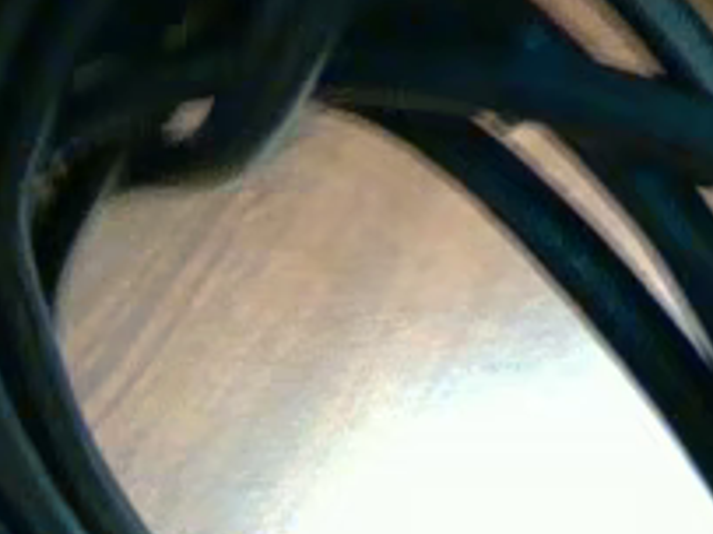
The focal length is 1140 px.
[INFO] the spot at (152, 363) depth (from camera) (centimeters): 42
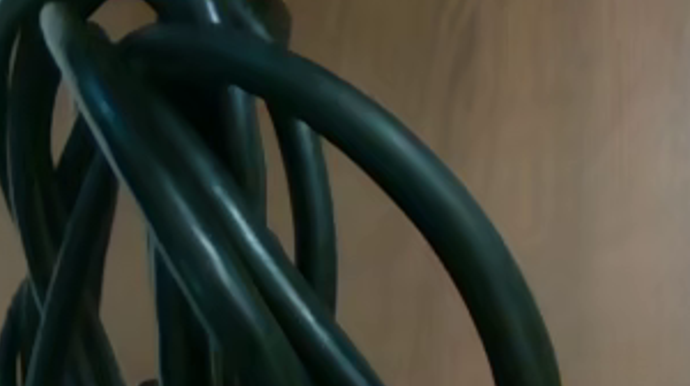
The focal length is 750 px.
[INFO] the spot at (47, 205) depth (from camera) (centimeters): 12
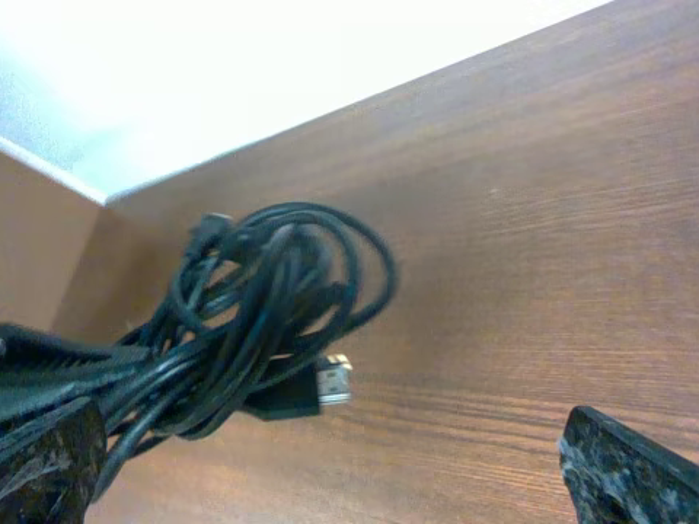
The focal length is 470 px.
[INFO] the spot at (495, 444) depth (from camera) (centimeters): 35
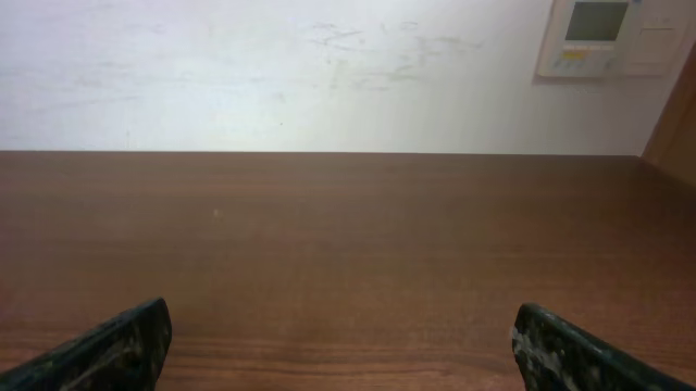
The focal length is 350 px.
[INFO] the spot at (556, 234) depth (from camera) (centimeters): 43
